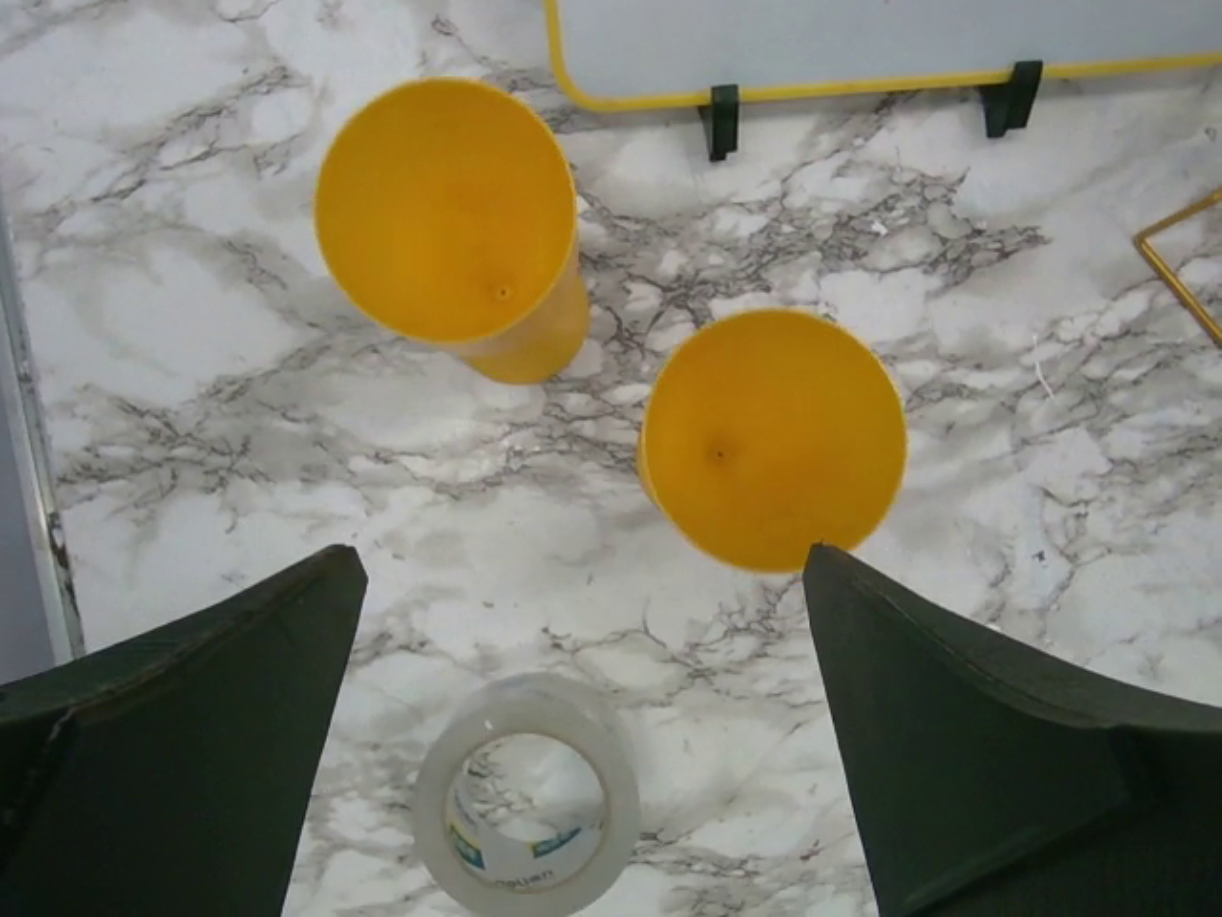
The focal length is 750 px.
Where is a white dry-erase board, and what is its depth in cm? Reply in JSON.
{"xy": [621, 52], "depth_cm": 35.4}
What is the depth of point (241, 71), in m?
0.399
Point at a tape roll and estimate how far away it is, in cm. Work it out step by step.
Pixel: (499, 874)
Edge pixels: (413, 795), (636, 795)
Size in pixels = 636 - 413 = 223 px
Real size ≈ 10.7 cm
Distance from the camera = focal length · real size / size in pixels = 750 · 10.7 / 223 = 36.0 cm
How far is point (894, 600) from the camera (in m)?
0.111
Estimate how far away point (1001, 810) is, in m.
0.075
